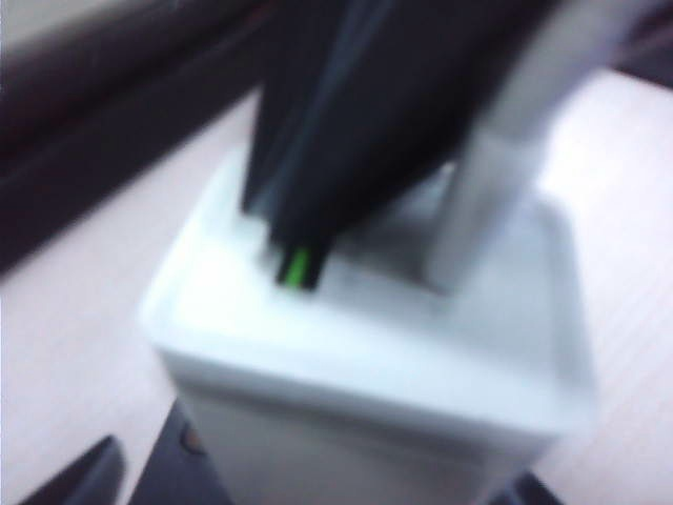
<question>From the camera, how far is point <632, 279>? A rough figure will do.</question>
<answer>Approximately 18 centimeters.</answer>
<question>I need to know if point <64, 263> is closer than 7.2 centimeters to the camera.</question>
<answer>No.</answer>
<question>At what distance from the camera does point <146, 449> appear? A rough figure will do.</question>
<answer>Approximately 13 centimeters.</answer>
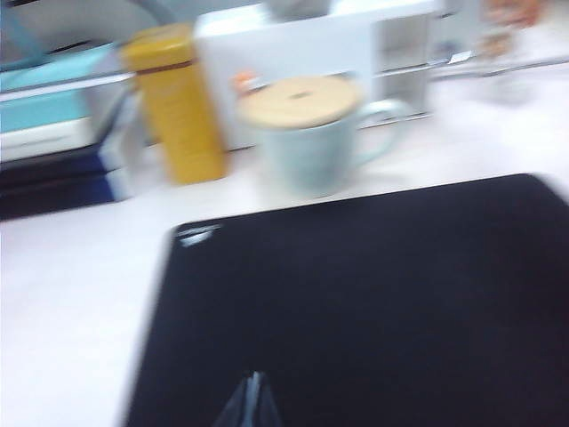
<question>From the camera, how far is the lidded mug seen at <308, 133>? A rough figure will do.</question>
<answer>Approximately 30 centimeters.</answer>
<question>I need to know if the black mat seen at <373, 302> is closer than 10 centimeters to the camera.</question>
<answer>No.</answer>
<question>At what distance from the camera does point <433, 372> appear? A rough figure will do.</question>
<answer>Approximately 21 centimeters.</answer>
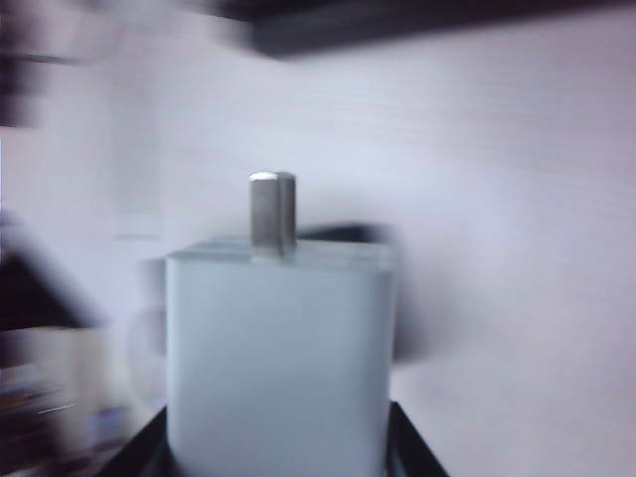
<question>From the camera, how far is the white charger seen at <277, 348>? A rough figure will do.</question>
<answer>Approximately 8 centimeters.</answer>
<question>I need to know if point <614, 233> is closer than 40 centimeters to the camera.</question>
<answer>Yes.</answer>
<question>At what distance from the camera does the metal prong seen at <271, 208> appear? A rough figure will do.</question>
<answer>Approximately 9 centimeters.</answer>
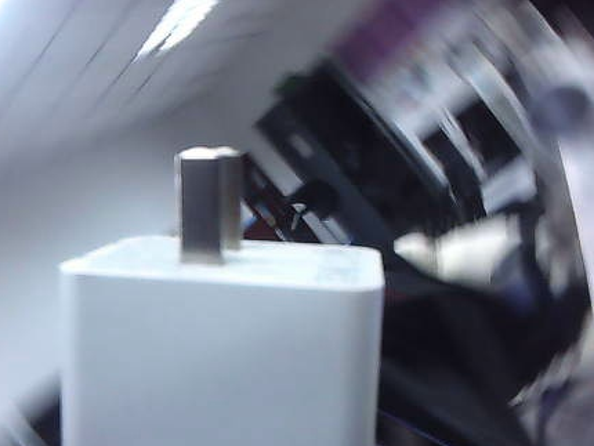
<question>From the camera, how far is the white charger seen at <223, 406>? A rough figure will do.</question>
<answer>Approximately 8 centimeters.</answer>
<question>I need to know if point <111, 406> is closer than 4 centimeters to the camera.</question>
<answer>No.</answer>
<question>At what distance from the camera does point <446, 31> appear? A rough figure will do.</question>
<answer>Approximately 502 centimeters.</answer>
